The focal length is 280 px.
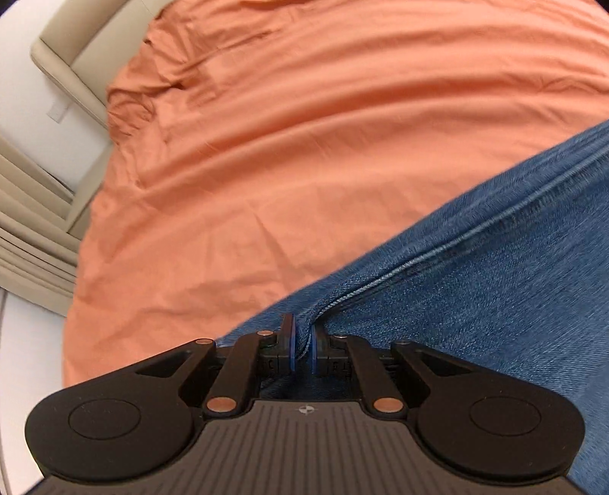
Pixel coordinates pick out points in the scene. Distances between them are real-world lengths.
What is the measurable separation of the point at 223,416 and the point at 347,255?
5.34 inches

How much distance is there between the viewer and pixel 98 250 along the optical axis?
13.67 inches

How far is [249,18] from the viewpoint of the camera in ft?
1.409

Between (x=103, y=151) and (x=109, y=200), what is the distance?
3.049 feet

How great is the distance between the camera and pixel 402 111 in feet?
0.625

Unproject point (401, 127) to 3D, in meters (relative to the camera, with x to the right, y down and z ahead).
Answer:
(0.074, -0.098, 0.191)

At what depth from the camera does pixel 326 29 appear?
0.325 meters

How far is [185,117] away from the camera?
388 millimetres

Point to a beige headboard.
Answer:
(76, 50)

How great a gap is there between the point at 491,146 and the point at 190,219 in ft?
0.861

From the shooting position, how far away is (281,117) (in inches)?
9.94

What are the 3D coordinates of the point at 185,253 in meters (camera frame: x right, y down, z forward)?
(-0.105, -0.001, 0.232)

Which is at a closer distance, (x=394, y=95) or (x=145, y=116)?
(x=394, y=95)

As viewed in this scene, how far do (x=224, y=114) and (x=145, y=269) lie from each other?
0.214 meters

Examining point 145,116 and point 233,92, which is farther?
point 145,116

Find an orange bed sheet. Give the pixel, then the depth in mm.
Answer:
(305, 152), 220 mm

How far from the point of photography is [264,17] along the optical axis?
42.7 centimetres

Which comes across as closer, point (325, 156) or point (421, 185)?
point (421, 185)

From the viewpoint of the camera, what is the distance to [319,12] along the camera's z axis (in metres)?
0.376
